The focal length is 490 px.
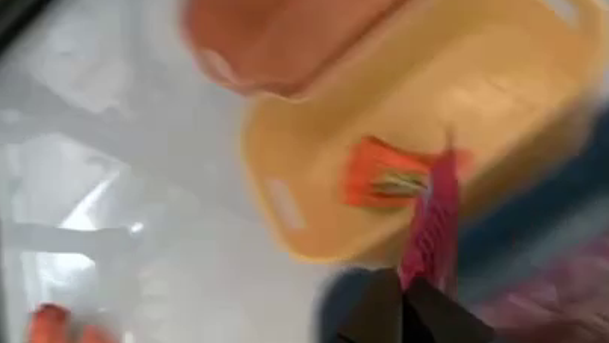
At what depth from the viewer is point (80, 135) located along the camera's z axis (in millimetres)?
437

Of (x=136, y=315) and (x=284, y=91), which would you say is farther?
(x=136, y=315)

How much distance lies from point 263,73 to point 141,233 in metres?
0.138

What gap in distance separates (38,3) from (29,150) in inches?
7.03

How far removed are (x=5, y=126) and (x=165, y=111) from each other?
0.744ft

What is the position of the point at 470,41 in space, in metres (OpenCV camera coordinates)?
(0.087, -0.068, 0.254)

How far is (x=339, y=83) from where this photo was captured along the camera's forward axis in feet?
0.854

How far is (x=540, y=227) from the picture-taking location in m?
0.199

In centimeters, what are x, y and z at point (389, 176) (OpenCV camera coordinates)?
(4.0, 0.2, 23.1)

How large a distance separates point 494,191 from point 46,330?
11.44 inches

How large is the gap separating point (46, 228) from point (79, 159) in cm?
6.1

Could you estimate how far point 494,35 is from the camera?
0.812 ft

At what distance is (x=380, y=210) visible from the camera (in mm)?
247

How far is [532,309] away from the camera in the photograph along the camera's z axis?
7.35 inches

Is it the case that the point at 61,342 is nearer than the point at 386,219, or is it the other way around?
the point at 386,219

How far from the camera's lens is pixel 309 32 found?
32.7 centimetres

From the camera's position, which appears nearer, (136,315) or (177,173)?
(136,315)

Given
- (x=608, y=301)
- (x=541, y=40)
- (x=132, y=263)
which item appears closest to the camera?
(x=608, y=301)

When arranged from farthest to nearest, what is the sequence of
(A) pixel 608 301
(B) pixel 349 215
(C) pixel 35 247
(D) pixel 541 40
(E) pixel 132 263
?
(C) pixel 35 247, (E) pixel 132 263, (B) pixel 349 215, (D) pixel 541 40, (A) pixel 608 301

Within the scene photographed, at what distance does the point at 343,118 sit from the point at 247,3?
0.116 meters

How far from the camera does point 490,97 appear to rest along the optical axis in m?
0.239

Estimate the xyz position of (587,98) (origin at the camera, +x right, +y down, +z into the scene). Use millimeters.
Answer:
(100, -26, 166)

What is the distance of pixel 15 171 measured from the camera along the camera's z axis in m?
0.472
